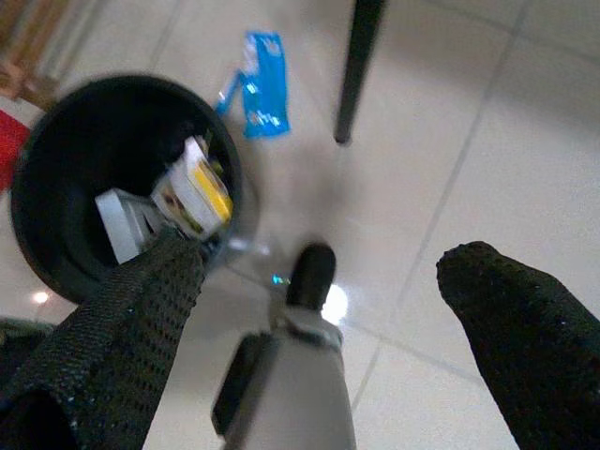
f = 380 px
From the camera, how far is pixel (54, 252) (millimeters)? 426 millimeters.
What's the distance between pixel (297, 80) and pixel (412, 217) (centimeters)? Best guess: 29.8 centimeters.
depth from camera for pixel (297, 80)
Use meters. Pixel (297, 80) sits about 0.628 meters away.
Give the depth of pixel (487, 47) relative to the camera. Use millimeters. Depth: 615 millimeters.
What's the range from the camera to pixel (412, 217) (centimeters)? The camera is 61.9 centimeters from pixel (412, 217).
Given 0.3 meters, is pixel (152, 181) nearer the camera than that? no
